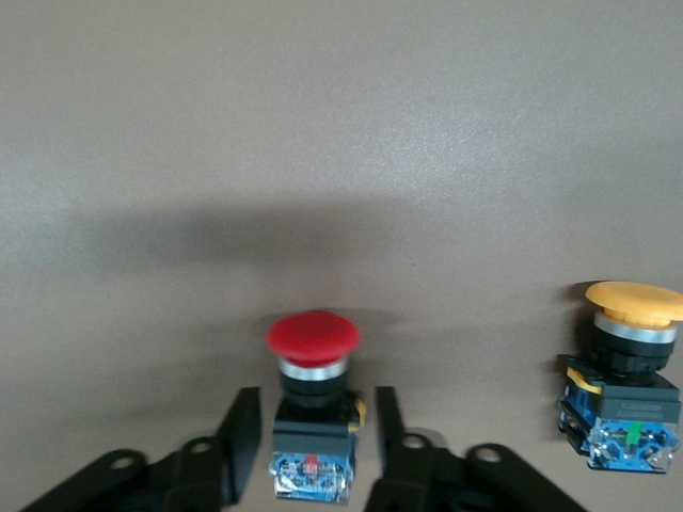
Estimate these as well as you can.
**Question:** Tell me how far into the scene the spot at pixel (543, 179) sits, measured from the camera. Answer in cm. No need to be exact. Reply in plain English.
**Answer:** The range from the camera to the spot at pixel (543, 179) is 18 centimetres.

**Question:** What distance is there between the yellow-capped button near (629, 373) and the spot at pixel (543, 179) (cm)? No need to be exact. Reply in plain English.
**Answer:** Measured point to point, the yellow-capped button near (629, 373) and the spot at pixel (543, 179) are 9 centimetres apart.

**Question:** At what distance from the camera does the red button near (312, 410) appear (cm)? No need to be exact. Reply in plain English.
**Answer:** In camera coordinates, the red button near (312, 410) has a depth of 17 centimetres.

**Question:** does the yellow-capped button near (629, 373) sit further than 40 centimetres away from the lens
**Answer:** No

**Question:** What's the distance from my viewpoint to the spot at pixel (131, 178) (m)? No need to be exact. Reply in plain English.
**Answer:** The spot at pixel (131, 178) sits 0.18 metres from the camera.

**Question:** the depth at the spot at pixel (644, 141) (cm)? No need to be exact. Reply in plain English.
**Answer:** The distance between the lens and the spot at pixel (644, 141) is 18 centimetres.

